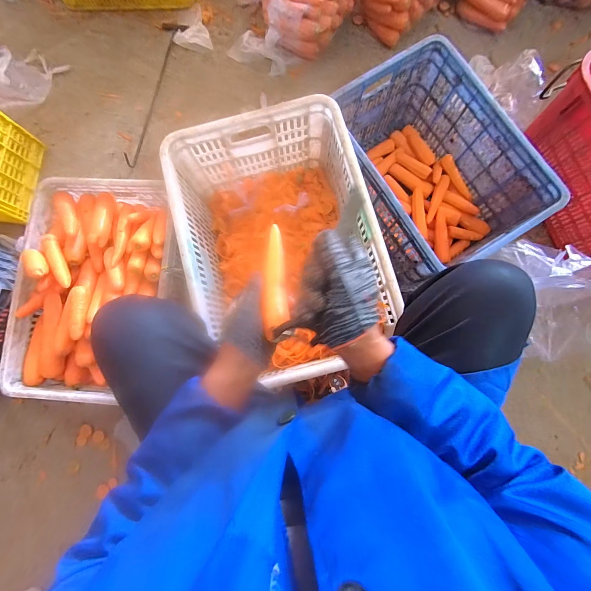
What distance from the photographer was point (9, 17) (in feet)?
3.755

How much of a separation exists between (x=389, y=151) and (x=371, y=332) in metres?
0.852

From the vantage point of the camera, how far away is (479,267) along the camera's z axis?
421mm

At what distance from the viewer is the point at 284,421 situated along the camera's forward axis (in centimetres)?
28.9

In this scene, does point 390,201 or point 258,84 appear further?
point 258,84

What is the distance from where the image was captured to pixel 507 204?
0.805m

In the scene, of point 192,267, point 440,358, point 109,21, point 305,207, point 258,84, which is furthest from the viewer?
point 109,21

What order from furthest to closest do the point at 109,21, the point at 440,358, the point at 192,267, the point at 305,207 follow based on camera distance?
the point at 109,21
the point at 305,207
the point at 192,267
the point at 440,358

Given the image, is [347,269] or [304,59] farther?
[304,59]

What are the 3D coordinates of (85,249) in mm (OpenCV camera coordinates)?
(-522, -115, 697)

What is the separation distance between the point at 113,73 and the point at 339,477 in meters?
1.511

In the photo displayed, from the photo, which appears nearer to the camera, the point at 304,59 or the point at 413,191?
the point at 413,191

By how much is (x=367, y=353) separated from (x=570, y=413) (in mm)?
941

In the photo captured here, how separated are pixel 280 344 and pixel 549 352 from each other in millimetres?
748

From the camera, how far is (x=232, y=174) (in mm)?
827

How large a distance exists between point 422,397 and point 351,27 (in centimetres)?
141.3

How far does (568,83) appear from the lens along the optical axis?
29.51 inches

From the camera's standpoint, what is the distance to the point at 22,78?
107.3 centimetres

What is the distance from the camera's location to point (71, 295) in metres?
0.632

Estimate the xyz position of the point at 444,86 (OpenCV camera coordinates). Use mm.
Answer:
(413, -578, 778)

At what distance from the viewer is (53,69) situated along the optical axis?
1085 mm

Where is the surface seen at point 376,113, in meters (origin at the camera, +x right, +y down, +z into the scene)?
(0.251, -0.562, 0.870)

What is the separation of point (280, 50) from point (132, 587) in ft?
4.512
